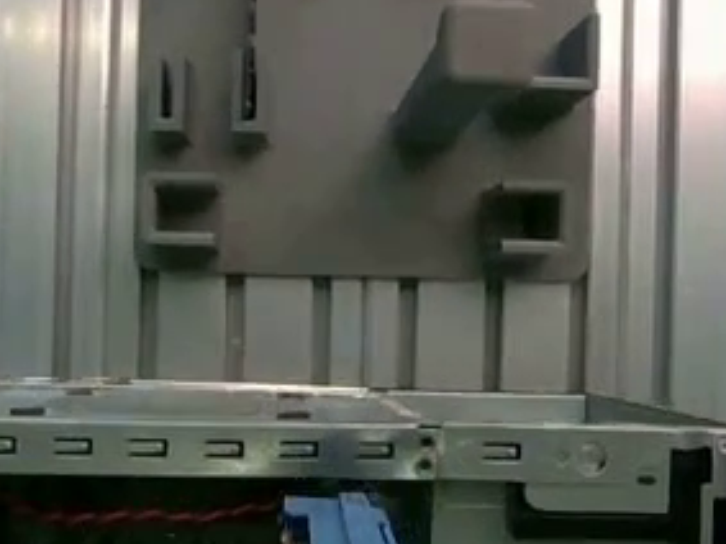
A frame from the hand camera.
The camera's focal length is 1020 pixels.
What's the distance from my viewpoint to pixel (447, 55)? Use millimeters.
Its depth is about 330 millimeters.

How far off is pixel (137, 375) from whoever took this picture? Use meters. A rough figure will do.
Depth: 0.46 meters.

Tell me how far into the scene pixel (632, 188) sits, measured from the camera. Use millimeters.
It's roughly 481 millimeters from the lens.

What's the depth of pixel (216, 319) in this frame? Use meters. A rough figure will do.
Its depth is about 0.46 meters.

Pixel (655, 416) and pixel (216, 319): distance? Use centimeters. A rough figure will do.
Close to 19 centimeters.

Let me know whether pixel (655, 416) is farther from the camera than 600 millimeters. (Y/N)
N

